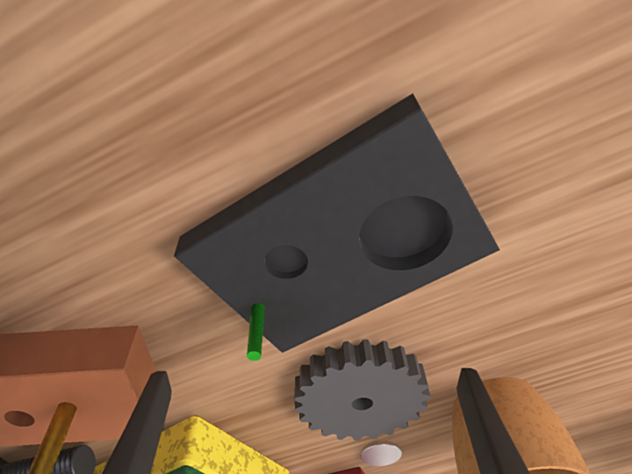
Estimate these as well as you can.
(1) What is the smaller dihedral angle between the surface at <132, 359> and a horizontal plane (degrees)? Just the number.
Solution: 90
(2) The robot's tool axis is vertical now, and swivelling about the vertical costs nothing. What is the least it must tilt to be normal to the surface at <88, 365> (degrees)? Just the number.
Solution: 90
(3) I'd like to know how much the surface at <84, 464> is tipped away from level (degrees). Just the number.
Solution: 90
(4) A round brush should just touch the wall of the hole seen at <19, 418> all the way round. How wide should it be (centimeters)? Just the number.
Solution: 1
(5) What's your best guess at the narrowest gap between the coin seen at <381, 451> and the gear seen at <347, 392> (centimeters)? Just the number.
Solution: 2
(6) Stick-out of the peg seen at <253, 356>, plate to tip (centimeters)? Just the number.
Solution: 2
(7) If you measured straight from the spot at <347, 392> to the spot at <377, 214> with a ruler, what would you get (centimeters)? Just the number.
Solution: 8
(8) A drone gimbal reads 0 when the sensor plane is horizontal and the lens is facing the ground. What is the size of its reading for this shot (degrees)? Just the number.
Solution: 37
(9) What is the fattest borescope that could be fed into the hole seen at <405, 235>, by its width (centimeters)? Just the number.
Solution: 3
